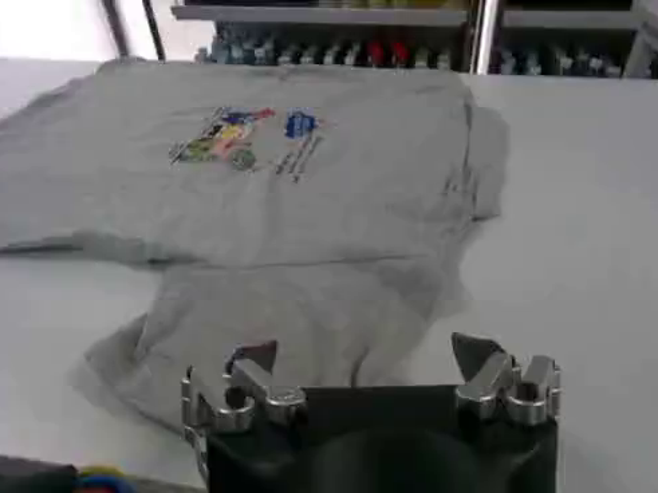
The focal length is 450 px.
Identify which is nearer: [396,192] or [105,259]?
[105,259]

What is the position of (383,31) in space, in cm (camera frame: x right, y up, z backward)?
(18.0, 69.8, -144.3)

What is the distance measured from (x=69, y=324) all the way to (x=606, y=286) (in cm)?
35.8

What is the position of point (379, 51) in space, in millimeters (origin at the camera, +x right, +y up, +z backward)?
(156, 589, -1345)

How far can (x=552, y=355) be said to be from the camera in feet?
0.821

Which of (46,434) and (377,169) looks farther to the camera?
(377,169)

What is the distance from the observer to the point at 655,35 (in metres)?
0.923

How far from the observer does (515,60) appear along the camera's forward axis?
1.332 metres

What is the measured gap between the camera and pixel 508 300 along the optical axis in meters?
0.285

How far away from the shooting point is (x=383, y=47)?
137.0 centimetres

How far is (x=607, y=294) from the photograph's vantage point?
285 mm

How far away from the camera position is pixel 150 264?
1.108 feet

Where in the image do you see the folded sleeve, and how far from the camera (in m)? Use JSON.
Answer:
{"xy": [272, 328], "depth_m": 0.279}

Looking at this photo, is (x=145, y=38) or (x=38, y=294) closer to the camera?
(x=38, y=294)

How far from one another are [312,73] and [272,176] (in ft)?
0.959

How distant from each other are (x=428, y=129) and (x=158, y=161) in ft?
0.937

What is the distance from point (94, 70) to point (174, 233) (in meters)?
0.504

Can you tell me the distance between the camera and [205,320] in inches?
11.33
